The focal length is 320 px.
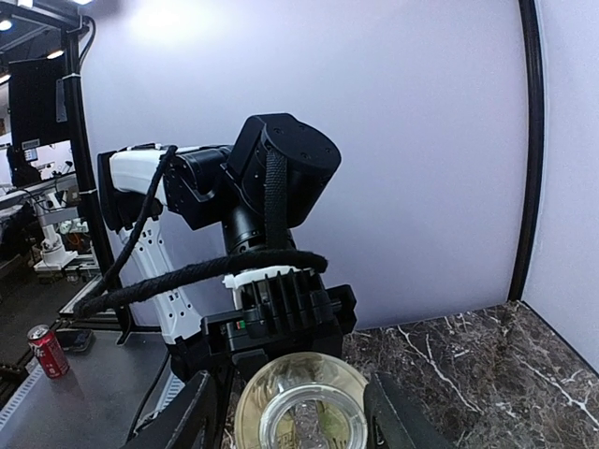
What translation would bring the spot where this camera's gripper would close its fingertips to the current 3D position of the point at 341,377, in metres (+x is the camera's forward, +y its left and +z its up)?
(0.023, -0.020, -0.008)

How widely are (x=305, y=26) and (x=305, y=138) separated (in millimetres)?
437

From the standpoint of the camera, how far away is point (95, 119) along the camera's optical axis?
0.563m

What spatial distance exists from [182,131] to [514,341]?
0.806 meters

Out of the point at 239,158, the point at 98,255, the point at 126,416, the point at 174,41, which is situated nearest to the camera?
the point at 239,158

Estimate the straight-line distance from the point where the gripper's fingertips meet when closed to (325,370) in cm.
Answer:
2.9

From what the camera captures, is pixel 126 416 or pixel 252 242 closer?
pixel 252 242

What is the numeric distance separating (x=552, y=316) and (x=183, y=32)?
1.012 metres

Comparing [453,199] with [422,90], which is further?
[453,199]

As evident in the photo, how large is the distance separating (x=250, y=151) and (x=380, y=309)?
1.966 feet

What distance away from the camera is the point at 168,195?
0.939ft

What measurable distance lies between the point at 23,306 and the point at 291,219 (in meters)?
3.077

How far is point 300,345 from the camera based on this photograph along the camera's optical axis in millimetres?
178

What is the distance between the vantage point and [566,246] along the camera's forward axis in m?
0.526

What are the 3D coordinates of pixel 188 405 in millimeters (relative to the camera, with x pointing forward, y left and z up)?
(70, 26, -46)

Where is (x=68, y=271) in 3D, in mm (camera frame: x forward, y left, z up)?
(1014, 845, -177)

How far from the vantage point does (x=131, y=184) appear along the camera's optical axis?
1.203ft

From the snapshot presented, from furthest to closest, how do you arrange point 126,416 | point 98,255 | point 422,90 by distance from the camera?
1. point 98,255
2. point 422,90
3. point 126,416

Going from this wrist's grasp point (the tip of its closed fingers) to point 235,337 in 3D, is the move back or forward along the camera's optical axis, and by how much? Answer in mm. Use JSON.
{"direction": "forward", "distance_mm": 80}

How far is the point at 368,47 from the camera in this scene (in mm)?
535

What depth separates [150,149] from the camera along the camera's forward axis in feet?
1.144

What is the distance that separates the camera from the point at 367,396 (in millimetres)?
92

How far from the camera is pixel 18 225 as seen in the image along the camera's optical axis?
2.535 metres

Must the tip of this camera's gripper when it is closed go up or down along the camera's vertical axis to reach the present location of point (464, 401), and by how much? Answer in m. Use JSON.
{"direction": "down", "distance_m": 0.247}

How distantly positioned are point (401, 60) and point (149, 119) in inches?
20.02

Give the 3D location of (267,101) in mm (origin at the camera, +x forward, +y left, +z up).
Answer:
(566, 43, 230)
